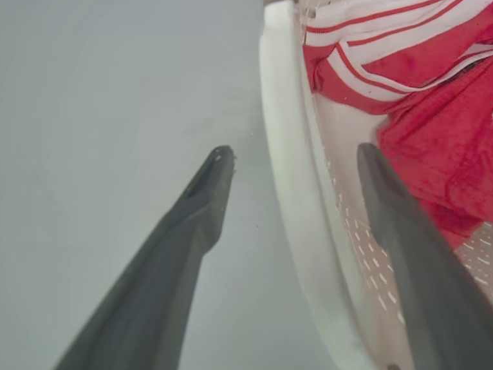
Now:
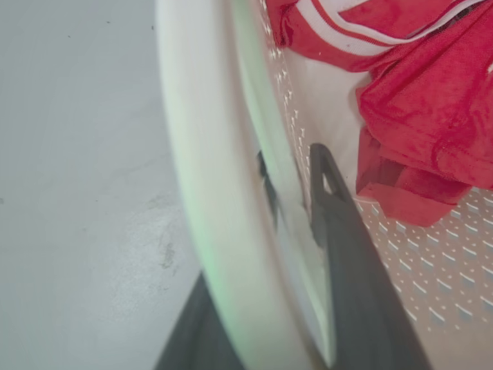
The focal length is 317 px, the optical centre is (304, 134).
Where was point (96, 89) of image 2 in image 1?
[150, 117]
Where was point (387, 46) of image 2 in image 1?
[403, 93]
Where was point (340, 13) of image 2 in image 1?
[363, 66]
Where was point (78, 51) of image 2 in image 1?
[139, 85]
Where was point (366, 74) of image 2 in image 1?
[385, 117]
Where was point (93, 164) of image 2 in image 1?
[137, 183]
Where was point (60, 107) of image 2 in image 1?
[116, 131]
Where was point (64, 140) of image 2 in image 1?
[115, 160]
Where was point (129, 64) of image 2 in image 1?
[180, 98]
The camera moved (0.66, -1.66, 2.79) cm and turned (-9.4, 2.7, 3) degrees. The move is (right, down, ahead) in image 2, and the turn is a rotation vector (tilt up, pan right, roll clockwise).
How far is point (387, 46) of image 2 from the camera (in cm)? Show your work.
Match in image 1: (403, 93)
Lens distortion: small
Without the rotation = (403, 93) rotated by (9.4, -2.7, -3) degrees = (386, 34)
Disparity in y = 34 − 46 = -12 px
Pixels from centre = 34 − 134 = -100 px
Depth = (focal length × move down − pixels from centre × move ahead) / disparity = (317 × (-1.66) − (-100) × 2.79) / (-12) = (-526.22 − (-279)) / (-12) = -247.22 / (-12) = 20.6 cm
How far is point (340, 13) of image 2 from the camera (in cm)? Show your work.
Match in image 1: (363, 66)
Lens distortion: small
Without the rotation = (363, 66) rotated by (9.4, -2.7, -3) degrees = (345, 7)
Disparity in y = 7 − 13 = -6 px, too small to triangulate
Depth by eye ≈ 19.8 cm
